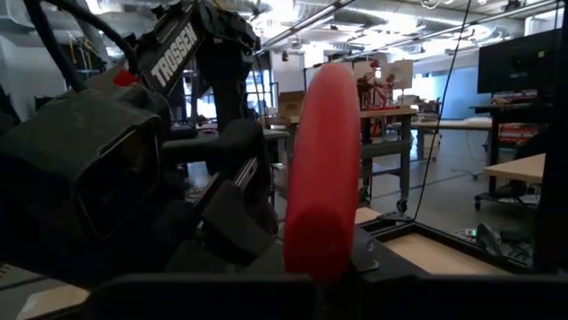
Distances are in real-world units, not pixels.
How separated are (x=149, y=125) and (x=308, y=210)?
4.09 inches

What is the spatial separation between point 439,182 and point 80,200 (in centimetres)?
392.5

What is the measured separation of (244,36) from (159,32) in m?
0.137

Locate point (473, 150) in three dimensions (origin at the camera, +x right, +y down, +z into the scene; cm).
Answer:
(271.9, -14.1, 411.0)

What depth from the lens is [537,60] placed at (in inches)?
86.54

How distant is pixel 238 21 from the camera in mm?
379

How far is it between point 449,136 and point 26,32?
6.611 meters

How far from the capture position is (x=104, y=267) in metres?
0.132

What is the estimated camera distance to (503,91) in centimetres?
244.6

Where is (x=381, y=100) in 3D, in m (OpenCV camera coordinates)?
(0.851, -0.516, 2.533)

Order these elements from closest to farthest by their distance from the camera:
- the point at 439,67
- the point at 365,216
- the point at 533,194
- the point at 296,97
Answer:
the point at 365,216, the point at 296,97, the point at 533,194, the point at 439,67

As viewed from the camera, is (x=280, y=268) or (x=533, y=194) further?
(x=533, y=194)

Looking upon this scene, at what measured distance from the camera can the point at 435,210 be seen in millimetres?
2702

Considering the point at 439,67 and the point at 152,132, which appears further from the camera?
the point at 439,67

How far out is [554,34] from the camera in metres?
2.117

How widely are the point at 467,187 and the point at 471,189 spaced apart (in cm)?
7.6

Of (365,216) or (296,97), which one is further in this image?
(296,97)

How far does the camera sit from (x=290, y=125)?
2.127 m

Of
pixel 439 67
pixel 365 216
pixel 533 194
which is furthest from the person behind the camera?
pixel 439 67

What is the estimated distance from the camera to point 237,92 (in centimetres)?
40.8

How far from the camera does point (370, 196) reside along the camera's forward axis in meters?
3.136

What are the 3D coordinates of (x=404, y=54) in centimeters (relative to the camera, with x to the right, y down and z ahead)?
(204.0, -178.7, 488.2)

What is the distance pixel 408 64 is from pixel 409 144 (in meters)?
0.703
